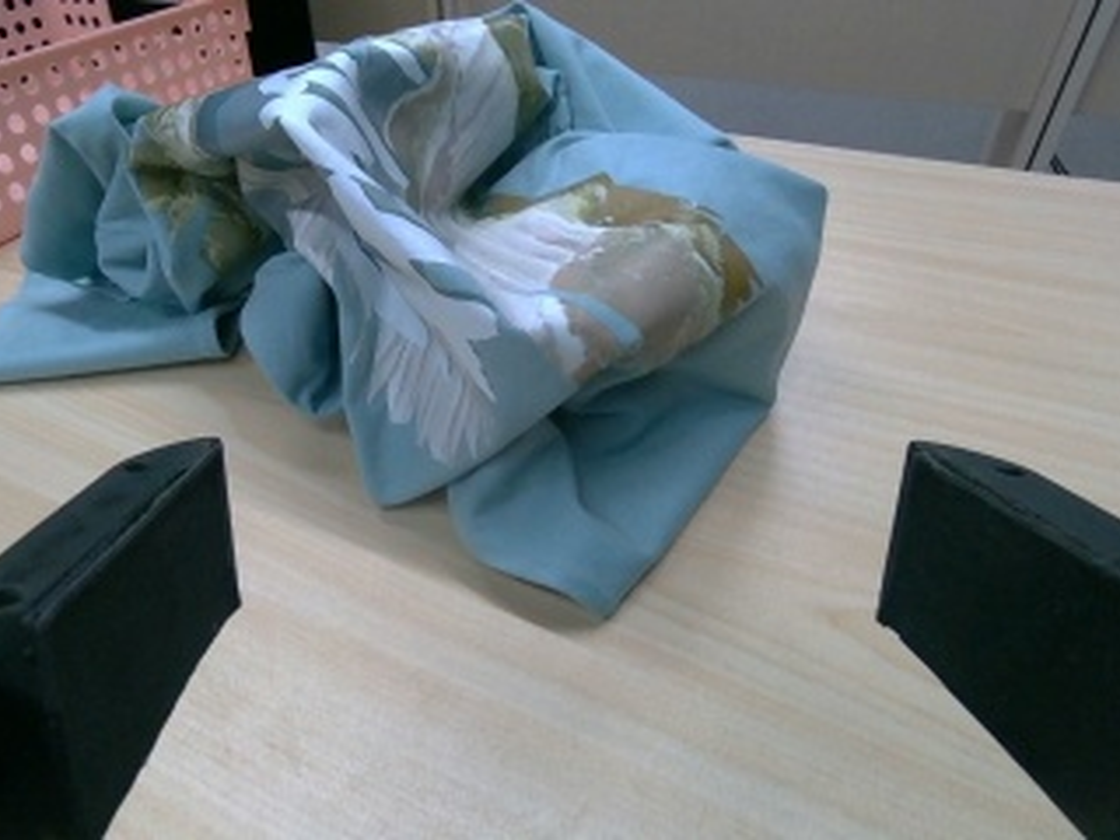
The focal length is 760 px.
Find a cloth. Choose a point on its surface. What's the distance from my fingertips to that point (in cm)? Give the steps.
Where the fingertips would meet: pixel (548, 464), depth ≈ 11.2 cm
Cloth: pixel (498, 257), depth ≈ 22.8 cm
Forward = object depth − fingertip depth = 22.8 − 11.2 = 11.6 cm
Right of the fingertips ≈ -0.6 cm
Down from the fingertips ≈ -5.5 cm
Straight-line distance = √(forward² + right² + down²) = √(11.6² + (-0.6)² + (-5.5)²) = 12.9 cm
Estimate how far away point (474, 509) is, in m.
0.219
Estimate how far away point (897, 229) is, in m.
0.375
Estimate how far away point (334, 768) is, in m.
0.182
